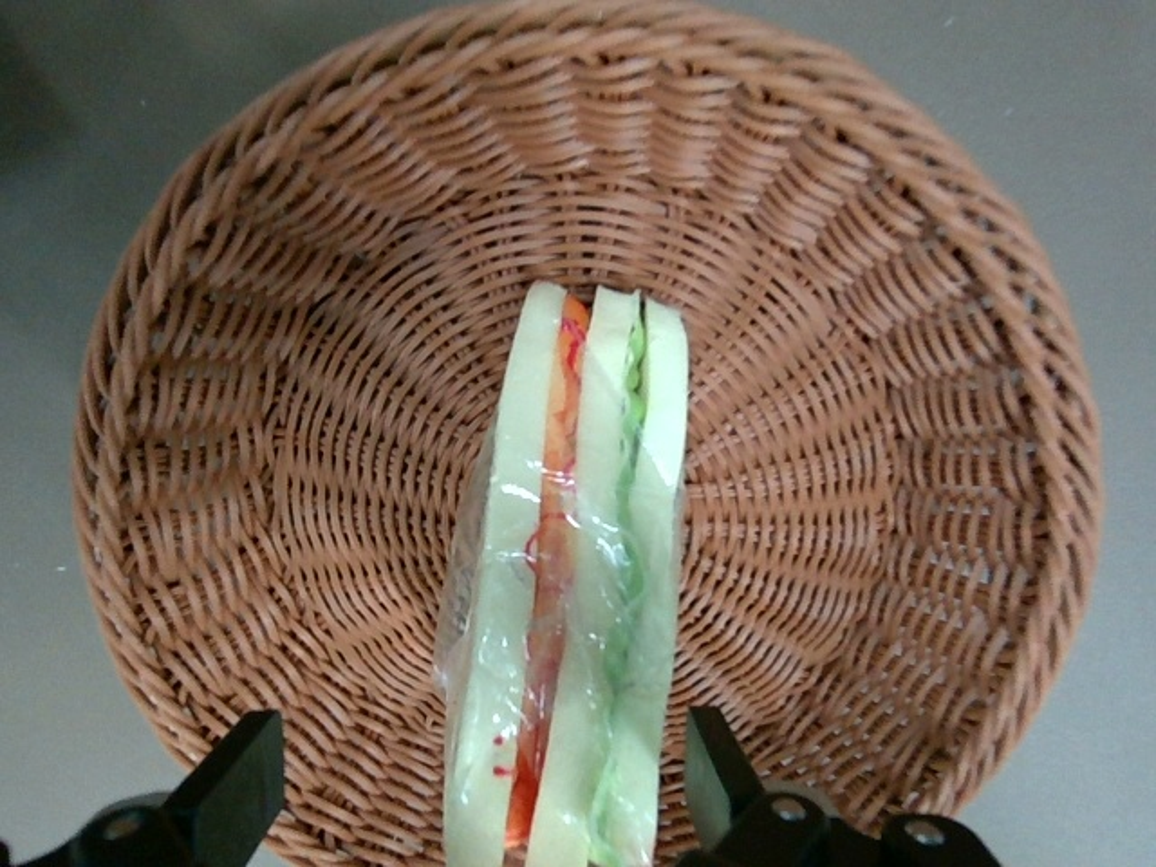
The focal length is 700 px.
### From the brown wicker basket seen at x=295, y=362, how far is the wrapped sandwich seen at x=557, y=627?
13.7 cm.

